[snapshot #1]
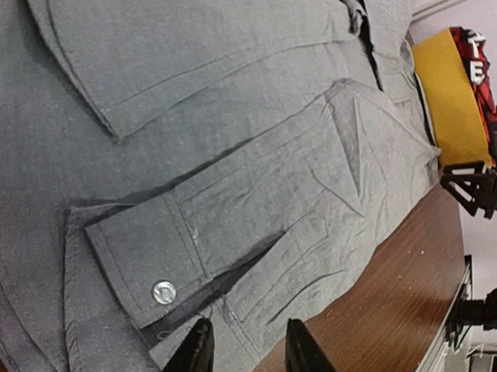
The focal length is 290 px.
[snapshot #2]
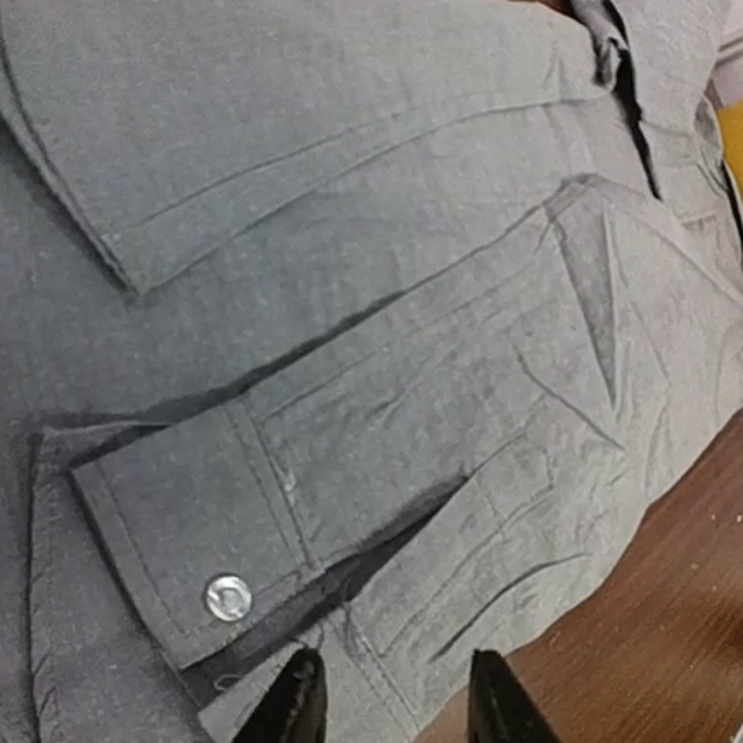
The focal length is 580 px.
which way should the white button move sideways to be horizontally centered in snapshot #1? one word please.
Right.
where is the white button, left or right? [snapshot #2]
Left.
